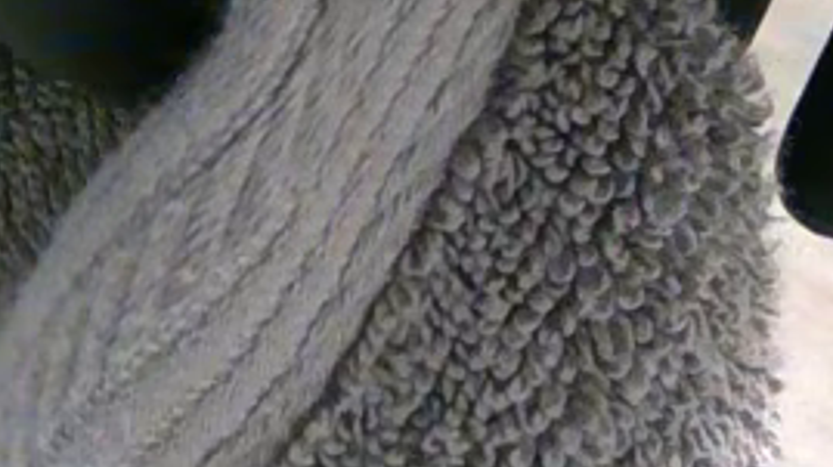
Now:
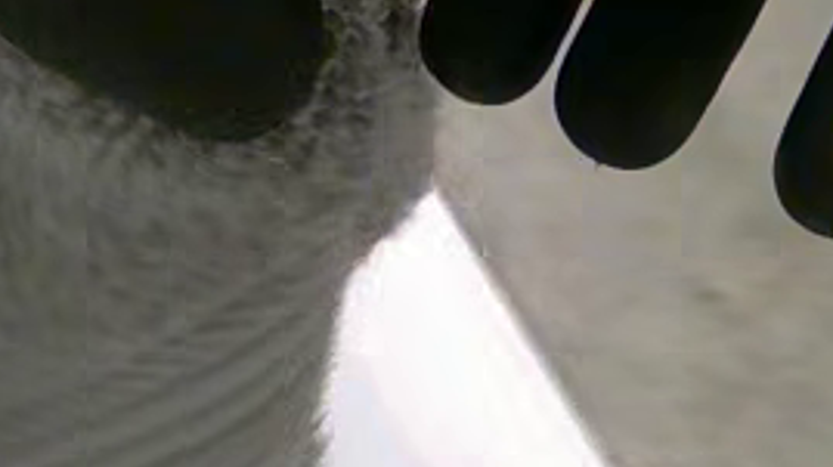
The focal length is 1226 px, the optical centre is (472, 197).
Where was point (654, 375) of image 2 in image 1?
out of view
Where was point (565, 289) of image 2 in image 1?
out of view
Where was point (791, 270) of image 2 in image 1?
out of view
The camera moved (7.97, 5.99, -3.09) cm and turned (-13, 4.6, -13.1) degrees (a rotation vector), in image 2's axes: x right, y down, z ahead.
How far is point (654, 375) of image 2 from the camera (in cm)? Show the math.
In image 1: out of view, so can't triangulate
Depth ≈ 70.4 cm
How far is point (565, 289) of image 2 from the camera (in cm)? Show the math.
In image 1: out of view, so can't triangulate
Depth ≈ 71.6 cm
